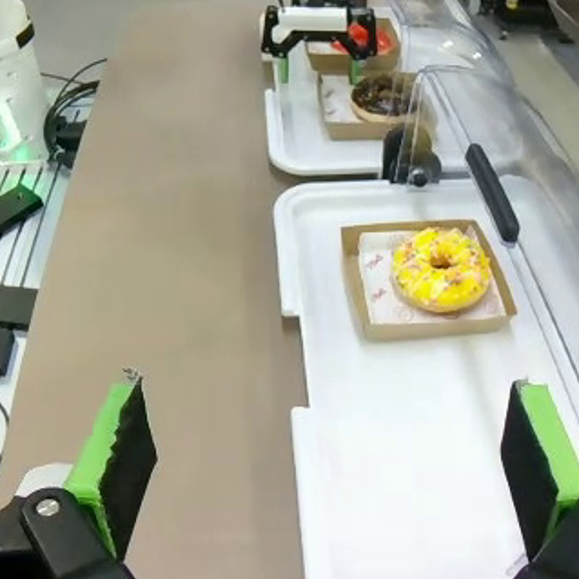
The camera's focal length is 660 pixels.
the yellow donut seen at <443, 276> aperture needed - 91 mm.
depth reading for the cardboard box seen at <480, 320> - 569 mm.
